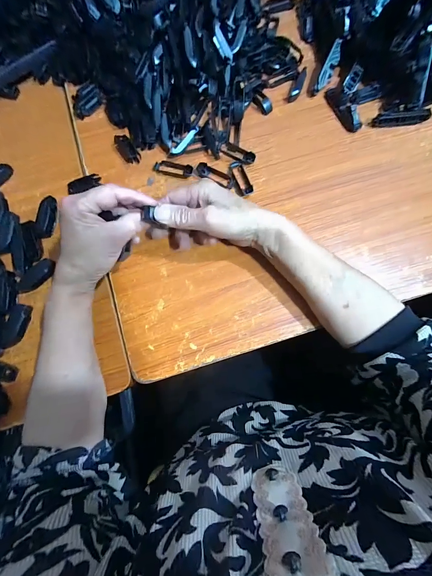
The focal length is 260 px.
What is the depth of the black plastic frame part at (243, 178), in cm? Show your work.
Edges: (232, 162), (247, 195)
True size: about 5.1 cm
Size in the image = sqrt((247 - 232)^2 + (195 - 162)^2) = 36 px
Distance from the camera = focal length * true size / size in the image = 260 * 5.1 / 36 = 36.8 cm
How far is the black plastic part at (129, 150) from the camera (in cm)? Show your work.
Edges: (117, 135), (136, 163)
True size: about 4.9 cm
Size in the image = sqrt((136 - 117)^2 + (163 - 135)^2) = 34 px
Distance from the camera = focal length * true size / size in the image = 260 * 4.9 / 34 = 37.5 cm
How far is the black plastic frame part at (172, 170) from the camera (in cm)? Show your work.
Edges: (153, 166), (193, 173)
True size: about 5.7 cm
Size in the image = sqrt((193 - 153)^2 + (173 - 166)^2) = 41 px
Distance from the camera = focal length * true size / size in the image = 260 * 5.7 / 41 = 36.1 cm
